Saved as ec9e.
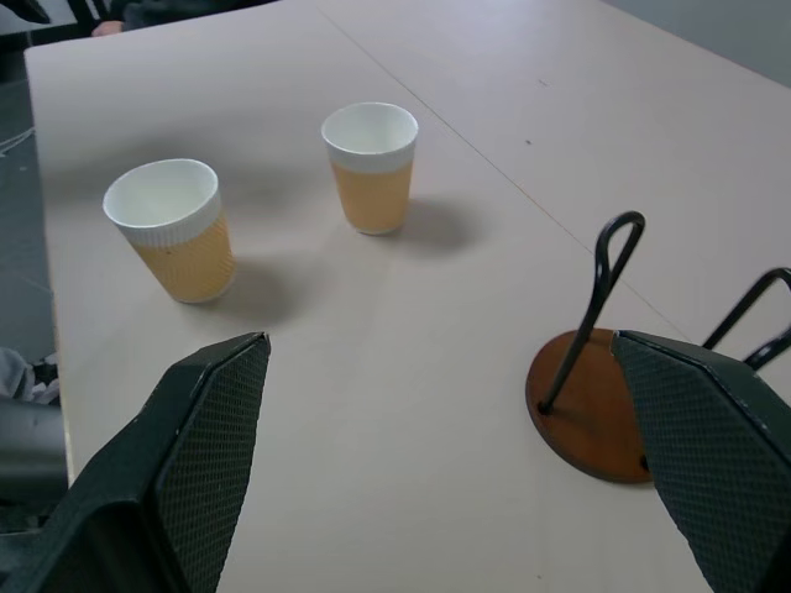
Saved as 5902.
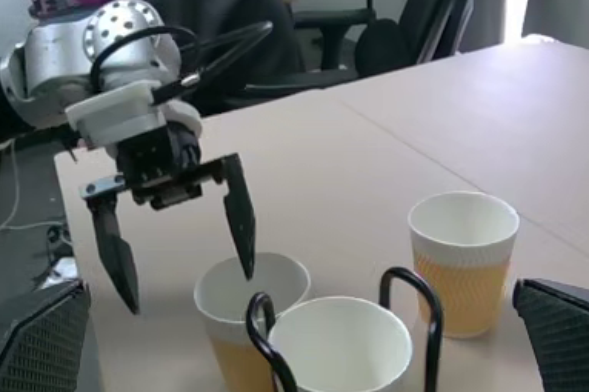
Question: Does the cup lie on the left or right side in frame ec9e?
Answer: left

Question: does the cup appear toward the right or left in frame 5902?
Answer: right

